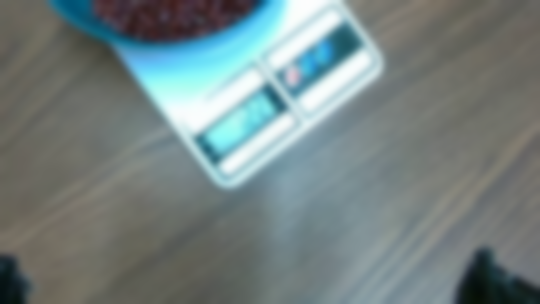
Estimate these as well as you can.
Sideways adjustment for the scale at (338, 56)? 66 millimetres right
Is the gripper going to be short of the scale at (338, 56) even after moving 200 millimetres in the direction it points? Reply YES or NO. YES
